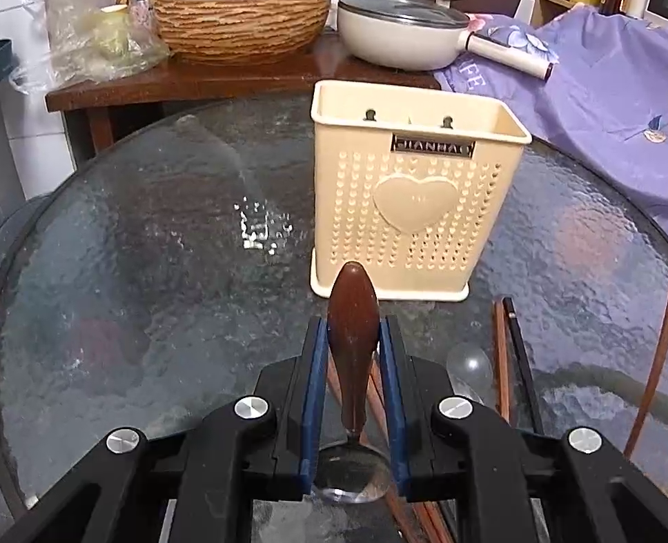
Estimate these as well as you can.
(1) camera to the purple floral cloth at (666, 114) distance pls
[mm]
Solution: 632 millimetres.
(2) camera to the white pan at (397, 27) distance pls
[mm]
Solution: 677 millimetres.
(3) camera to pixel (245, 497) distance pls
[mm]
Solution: 69 millimetres.
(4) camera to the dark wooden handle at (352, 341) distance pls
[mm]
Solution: 117 millimetres.
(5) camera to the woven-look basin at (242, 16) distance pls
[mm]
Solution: 639 millimetres.
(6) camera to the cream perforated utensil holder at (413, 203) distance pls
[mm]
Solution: 278 millimetres.
